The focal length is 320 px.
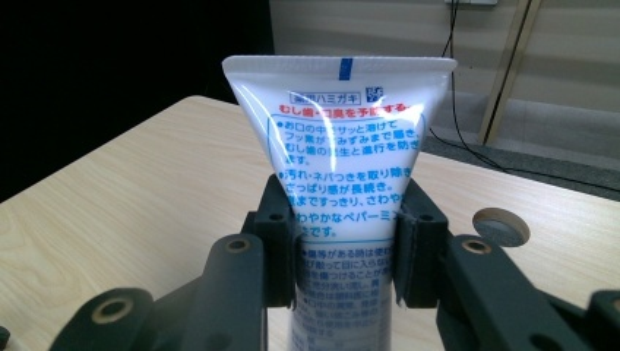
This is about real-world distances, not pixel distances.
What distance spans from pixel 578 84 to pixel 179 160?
1.35 meters

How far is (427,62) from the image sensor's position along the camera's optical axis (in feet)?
0.27

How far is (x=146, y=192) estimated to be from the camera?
15.97 inches

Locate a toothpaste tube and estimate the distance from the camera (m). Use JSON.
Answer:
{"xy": [344, 139], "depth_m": 0.082}

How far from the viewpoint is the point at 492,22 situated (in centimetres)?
111.7

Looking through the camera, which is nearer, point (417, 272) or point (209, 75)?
point (417, 272)

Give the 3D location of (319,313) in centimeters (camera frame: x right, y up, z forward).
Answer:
(0.3, -3.7, 8.5)

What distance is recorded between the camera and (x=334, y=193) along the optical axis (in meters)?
0.08

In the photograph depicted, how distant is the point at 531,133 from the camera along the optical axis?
1.32 meters

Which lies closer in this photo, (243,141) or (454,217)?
(454,217)

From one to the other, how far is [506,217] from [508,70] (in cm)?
111.1

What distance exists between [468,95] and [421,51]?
0.28 meters

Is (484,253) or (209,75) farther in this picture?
(209,75)

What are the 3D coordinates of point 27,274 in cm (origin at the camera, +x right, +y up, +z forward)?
(-29.1, -10.2, 32.6)

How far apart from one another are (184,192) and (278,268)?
353mm

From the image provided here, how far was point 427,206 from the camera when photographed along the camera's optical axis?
0.269 ft

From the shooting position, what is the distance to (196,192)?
0.40 meters

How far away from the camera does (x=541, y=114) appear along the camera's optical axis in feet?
4.14
